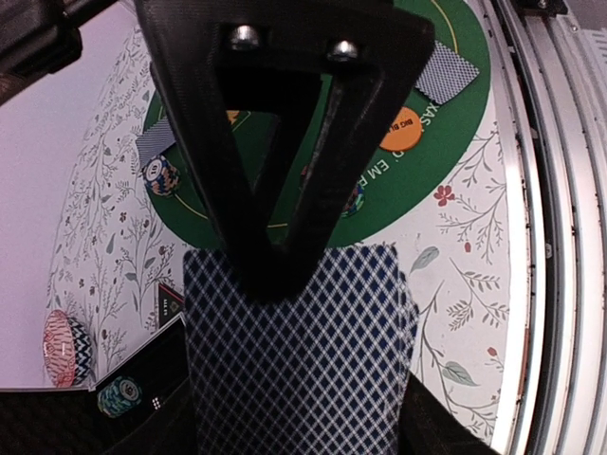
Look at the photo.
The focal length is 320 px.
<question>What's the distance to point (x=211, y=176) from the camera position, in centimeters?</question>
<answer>~6.5 centimeters</answer>
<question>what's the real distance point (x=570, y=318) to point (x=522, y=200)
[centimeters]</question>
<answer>~11.0 centimeters</answer>
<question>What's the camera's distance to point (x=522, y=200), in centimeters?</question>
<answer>~23.8 centimeters</answer>
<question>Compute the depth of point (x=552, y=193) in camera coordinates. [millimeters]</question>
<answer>~223 millimeters</answer>
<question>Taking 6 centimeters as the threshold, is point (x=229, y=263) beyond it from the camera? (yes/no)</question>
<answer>yes</answer>
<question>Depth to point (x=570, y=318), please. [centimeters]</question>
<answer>~18.9 centimeters</answer>
